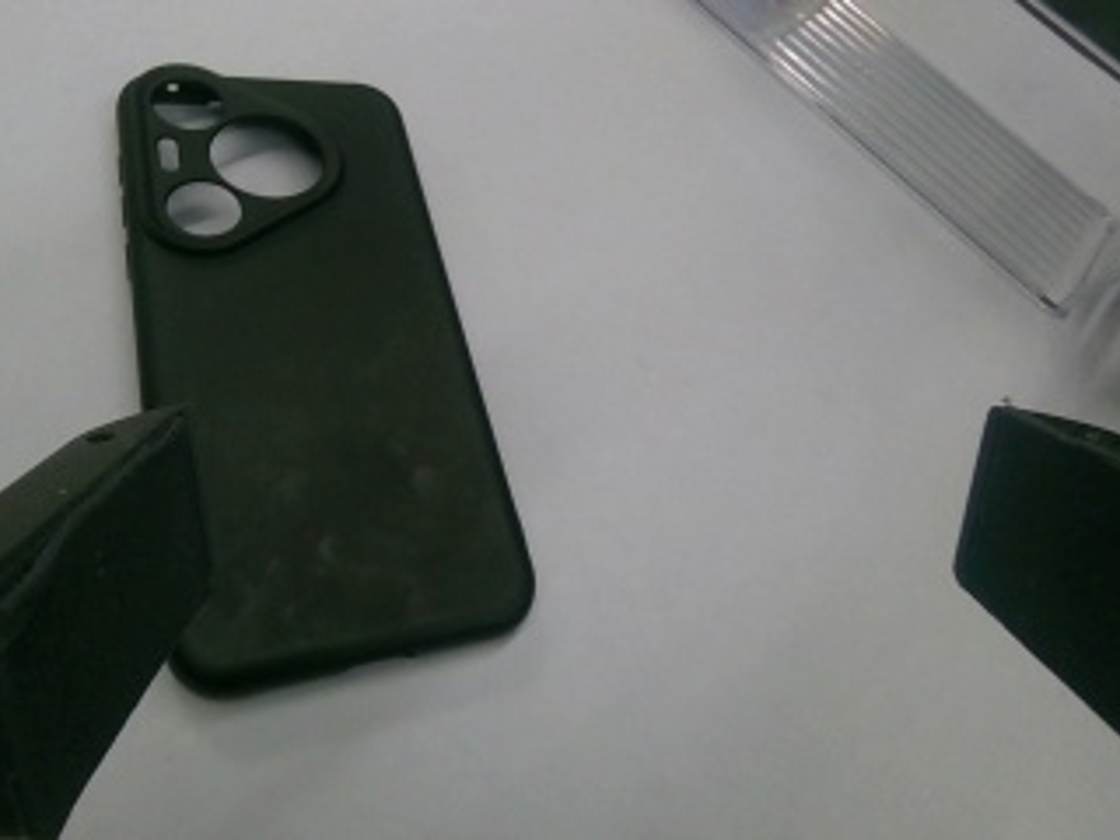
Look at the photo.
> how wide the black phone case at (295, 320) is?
about 7.5 centimeters
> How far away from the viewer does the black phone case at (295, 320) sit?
about 18.2 centimeters
